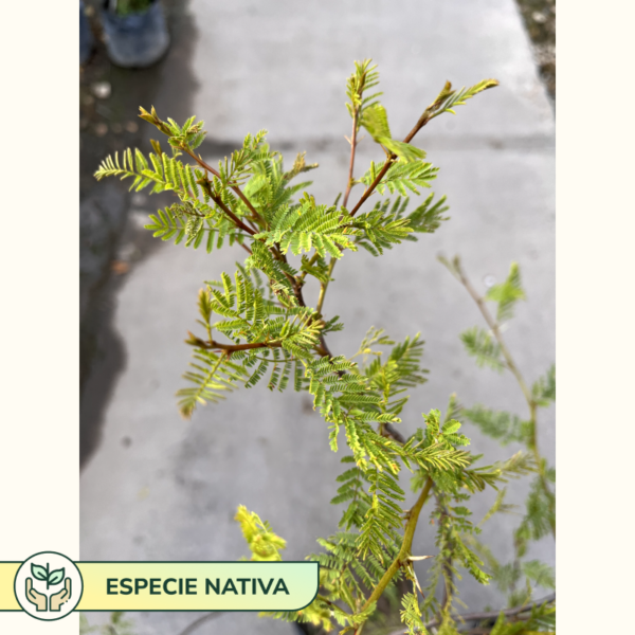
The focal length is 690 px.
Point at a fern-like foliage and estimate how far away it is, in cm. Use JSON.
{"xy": [507, 293], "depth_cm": 52.4}
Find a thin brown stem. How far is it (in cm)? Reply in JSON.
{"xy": [520, 382], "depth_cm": 59.6}
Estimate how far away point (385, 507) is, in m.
0.464
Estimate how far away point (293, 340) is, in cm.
44.0
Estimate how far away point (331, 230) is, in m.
0.436
